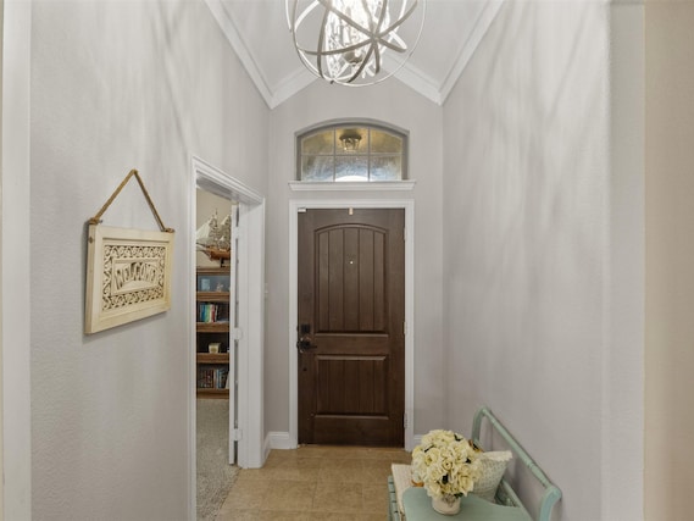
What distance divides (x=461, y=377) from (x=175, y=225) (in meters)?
2.05

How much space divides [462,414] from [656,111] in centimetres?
221

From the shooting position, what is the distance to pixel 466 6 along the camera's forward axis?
8.08 ft

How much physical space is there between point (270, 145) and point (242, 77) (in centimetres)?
87

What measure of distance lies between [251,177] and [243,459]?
6.84ft

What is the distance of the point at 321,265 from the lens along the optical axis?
3693 mm

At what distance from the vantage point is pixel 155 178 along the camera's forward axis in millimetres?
1656

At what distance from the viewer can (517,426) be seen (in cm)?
188

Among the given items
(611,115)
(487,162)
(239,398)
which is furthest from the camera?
(239,398)

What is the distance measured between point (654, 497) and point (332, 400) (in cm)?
275

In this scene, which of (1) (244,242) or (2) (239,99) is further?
(1) (244,242)

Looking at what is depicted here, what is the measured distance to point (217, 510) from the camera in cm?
273

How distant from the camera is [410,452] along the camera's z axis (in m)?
3.58

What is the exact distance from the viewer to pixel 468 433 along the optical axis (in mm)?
2739

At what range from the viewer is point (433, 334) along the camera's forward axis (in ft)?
12.0

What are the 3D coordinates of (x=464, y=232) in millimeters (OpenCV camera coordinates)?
(755, -181, 2898)

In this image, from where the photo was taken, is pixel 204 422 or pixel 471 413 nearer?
pixel 471 413

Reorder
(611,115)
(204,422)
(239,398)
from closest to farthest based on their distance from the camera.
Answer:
(611,115), (239,398), (204,422)

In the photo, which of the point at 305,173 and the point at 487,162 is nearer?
the point at 487,162

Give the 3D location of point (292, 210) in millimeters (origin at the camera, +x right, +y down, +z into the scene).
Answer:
(-454, -412, 3660)

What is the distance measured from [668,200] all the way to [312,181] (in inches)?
110

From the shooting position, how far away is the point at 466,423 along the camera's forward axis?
280 cm

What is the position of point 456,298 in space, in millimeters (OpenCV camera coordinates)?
(763, 263, 3123)
